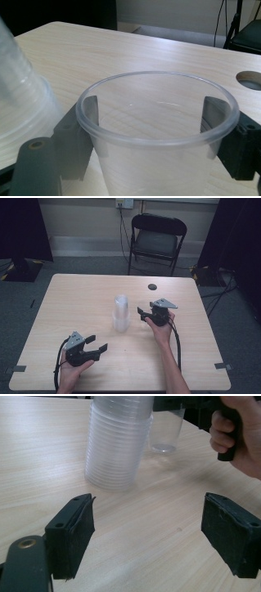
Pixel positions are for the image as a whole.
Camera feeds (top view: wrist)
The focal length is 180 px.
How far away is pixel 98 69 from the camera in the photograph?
0.315 m

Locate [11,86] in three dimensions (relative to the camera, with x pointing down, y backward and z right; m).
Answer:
(-0.006, -0.096, -0.064)

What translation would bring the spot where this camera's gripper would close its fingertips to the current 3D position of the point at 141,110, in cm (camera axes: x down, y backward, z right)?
(0.4, -2.8, -0.3)

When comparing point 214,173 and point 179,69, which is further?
point 179,69

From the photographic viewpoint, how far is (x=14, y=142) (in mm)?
105

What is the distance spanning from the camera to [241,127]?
72 millimetres

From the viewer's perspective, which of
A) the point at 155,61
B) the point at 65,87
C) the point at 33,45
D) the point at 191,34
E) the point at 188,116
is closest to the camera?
the point at 188,116

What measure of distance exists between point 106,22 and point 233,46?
835mm

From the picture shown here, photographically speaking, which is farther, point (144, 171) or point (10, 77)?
point (10, 77)

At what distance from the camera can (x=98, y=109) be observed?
0.111 metres

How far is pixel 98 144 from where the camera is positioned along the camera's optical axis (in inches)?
2.87

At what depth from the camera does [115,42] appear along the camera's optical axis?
396 mm

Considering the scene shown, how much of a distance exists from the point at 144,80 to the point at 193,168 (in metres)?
0.073

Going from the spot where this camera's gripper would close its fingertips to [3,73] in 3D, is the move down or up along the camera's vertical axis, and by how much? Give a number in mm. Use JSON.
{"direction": "up", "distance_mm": 19}

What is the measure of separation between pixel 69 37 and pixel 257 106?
0.415 metres

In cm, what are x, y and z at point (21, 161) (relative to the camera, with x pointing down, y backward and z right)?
(2.0, -5.8, -3.5)

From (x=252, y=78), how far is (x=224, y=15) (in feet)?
3.892

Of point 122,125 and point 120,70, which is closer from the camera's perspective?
point 122,125

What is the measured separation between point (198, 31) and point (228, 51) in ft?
3.958

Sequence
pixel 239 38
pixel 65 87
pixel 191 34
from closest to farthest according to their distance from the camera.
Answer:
pixel 65 87, pixel 239 38, pixel 191 34

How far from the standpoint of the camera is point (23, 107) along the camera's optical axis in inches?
4.07

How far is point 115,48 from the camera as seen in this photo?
375mm

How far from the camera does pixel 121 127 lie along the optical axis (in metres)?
0.136

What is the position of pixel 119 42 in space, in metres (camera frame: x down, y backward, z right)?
(-0.122, -0.394, -0.024)

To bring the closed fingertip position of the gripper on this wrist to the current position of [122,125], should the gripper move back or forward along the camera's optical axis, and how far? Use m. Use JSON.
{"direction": "forward", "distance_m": 0.025}

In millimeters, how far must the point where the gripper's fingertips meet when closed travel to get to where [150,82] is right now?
25

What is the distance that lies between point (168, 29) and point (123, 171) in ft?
5.336
